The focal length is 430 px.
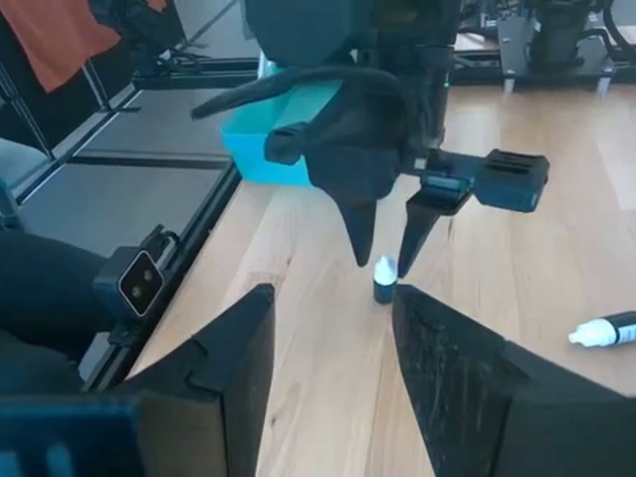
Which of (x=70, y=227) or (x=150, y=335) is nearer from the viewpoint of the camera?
(x=150, y=335)

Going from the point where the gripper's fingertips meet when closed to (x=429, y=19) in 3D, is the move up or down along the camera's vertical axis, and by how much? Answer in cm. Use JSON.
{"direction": "up", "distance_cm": 13.5}

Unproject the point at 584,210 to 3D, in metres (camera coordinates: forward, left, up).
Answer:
(0.400, -0.243, 0.026)

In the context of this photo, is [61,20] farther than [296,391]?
Yes

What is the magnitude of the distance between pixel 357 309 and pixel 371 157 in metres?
0.161

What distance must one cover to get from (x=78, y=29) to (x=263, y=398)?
2.825 meters

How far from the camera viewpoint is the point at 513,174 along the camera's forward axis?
0.789 ft

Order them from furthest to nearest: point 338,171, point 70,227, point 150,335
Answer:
point 70,227
point 150,335
point 338,171

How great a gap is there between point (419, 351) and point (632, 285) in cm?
33.1

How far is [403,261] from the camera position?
30.9 centimetres

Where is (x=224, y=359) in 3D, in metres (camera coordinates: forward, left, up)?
(0.067, 0.015, -0.019)

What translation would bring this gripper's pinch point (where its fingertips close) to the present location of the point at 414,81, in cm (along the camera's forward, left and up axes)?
(13.2, -4.9, 10.6)

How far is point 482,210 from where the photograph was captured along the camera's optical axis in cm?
41.5

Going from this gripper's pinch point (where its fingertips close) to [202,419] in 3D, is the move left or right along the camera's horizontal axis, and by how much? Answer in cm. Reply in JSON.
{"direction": "left", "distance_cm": 1.9}

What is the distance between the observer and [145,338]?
1.147 ft

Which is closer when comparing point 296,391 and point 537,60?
point 296,391

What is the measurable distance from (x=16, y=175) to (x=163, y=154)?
153.1cm

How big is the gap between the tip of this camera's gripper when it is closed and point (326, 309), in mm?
244

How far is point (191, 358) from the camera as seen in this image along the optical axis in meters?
0.066

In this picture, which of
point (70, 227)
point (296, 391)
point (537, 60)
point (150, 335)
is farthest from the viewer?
point (70, 227)

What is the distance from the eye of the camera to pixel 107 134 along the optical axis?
2399 mm

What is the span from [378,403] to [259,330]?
0.236 m

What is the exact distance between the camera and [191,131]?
2.297 meters

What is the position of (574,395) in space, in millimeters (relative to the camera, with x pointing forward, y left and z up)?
(59, -34, -21)

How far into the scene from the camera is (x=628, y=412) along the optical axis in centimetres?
4.2

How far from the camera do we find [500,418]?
2.44 inches

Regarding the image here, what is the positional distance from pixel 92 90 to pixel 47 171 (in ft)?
2.116
